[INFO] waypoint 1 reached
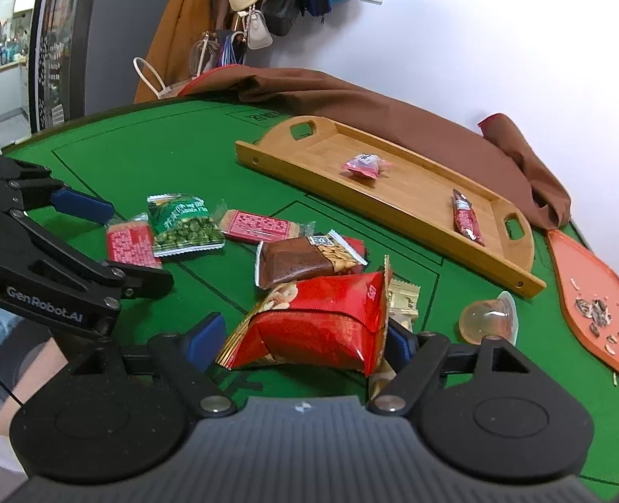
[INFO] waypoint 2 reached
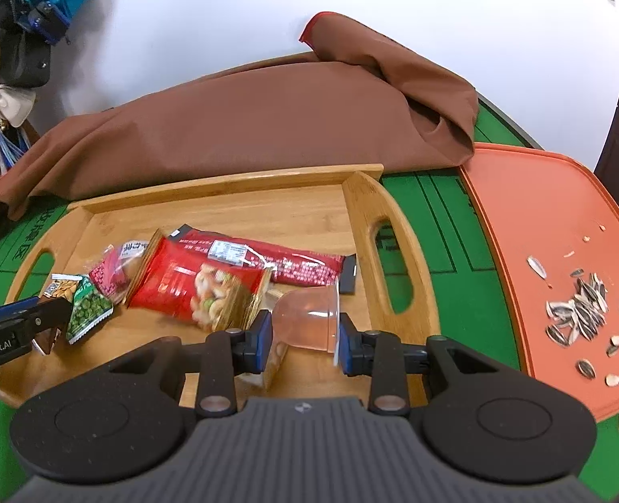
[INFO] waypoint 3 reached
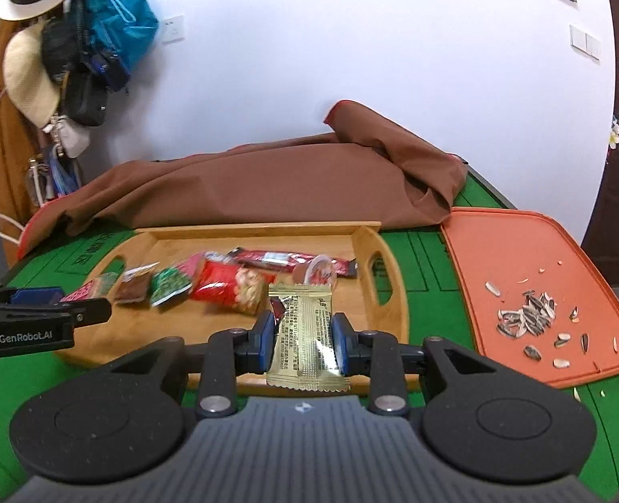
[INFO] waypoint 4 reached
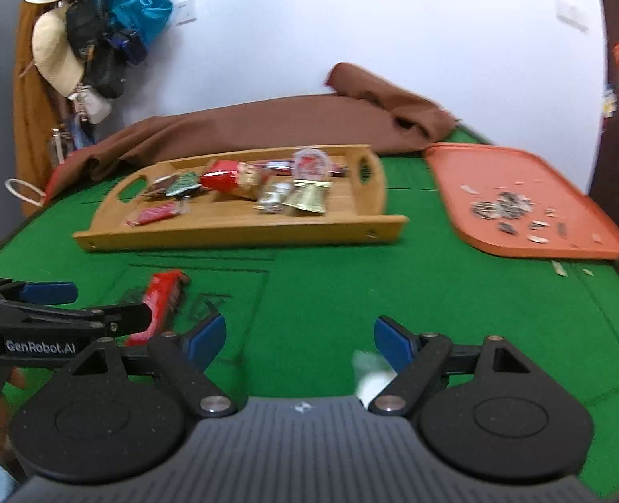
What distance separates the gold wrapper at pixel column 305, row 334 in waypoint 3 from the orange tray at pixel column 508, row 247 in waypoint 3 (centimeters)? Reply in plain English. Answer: About 39.3 cm.
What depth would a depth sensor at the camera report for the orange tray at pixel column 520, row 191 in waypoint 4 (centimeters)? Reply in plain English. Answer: Somewhere near 34.6 cm.
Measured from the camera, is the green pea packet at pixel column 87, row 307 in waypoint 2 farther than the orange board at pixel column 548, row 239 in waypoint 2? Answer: no
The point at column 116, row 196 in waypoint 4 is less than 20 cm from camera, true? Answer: no
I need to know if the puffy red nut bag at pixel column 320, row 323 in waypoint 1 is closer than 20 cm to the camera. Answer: yes
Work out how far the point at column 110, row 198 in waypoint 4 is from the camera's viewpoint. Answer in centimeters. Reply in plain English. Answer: 33.6 cm, roughly.
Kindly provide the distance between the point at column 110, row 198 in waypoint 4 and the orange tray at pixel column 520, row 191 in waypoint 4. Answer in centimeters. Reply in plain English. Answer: I'd say 57.4 cm.
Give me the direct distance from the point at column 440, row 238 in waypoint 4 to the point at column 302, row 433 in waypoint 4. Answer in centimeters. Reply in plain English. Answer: Best guess: 27.0 cm.
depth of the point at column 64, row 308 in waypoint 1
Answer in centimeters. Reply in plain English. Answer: The camera is 8.1 cm from the point at column 64, row 308 in waypoint 1.
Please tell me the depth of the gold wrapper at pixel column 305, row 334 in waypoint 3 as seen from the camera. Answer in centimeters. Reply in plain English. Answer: The gold wrapper at pixel column 305, row 334 in waypoint 3 sits about 13.5 cm away.
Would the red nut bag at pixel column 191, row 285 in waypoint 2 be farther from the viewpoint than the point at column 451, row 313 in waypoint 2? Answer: no
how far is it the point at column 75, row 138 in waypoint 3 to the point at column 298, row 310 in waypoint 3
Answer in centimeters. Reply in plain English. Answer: Best guess: 85.2 cm.
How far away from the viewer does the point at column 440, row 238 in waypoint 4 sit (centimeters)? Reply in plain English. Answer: Approximately 28.0 cm.
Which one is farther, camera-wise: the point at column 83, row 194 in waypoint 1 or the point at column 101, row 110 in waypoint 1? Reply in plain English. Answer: My answer is the point at column 101, row 110 in waypoint 1.
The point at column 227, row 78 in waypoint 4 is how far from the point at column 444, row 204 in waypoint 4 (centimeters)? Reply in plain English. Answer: Close to 91.9 cm.
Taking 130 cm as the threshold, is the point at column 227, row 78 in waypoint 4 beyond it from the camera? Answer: no
